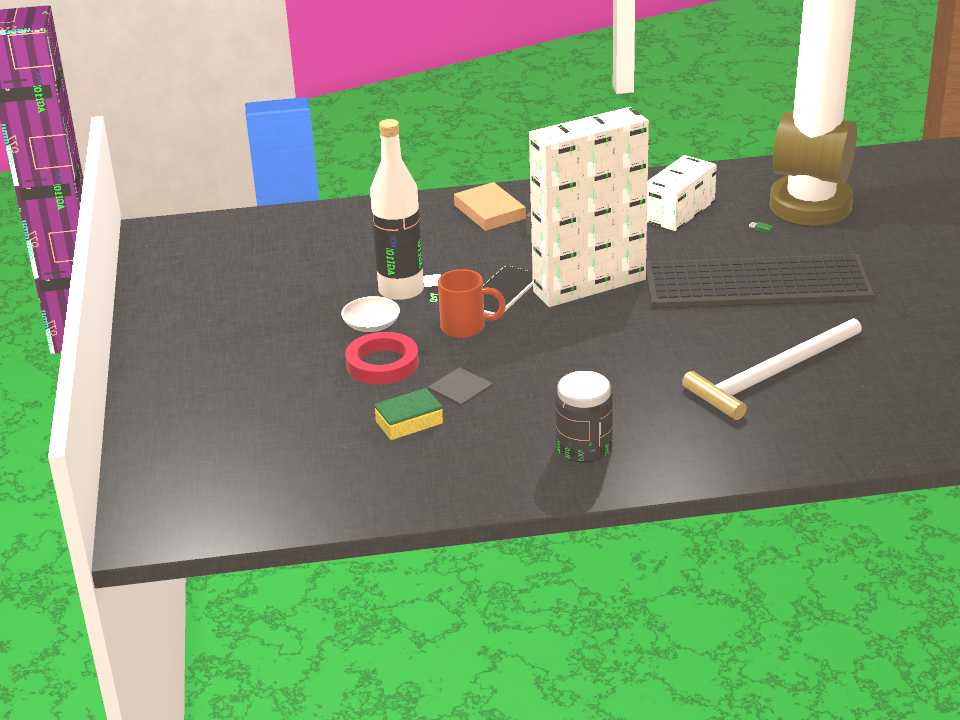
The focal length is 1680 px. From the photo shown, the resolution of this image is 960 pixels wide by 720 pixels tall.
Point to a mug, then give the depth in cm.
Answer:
(465, 303), 262.6 cm

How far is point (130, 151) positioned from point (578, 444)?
7.433 ft

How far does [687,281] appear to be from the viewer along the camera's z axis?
108.02 inches

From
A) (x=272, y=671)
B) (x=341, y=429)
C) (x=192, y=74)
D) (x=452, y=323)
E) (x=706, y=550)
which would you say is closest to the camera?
(x=341, y=429)

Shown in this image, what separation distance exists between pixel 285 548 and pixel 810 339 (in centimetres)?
88.2

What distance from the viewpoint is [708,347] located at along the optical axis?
260.9 centimetres

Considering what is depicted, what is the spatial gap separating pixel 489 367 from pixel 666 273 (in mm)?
378

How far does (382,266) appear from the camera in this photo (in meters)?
2.741

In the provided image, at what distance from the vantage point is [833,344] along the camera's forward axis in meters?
2.584

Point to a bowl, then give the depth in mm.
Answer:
(370,313), 2723 mm

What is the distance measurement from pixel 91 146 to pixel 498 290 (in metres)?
0.733

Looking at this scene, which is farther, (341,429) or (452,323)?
(452,323)

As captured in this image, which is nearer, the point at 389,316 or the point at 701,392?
the point at 701,392

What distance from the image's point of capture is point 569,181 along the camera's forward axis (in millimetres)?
2617

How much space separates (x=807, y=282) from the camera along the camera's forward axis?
2730 mm

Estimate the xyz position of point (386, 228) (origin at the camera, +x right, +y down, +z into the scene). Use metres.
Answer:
(-0.150, -0.211, 2.693)

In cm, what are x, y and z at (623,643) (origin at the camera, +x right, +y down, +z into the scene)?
(28.3, 56.0, 330.9)

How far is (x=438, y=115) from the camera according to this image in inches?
211.17

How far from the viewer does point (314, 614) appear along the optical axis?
341.5 cm
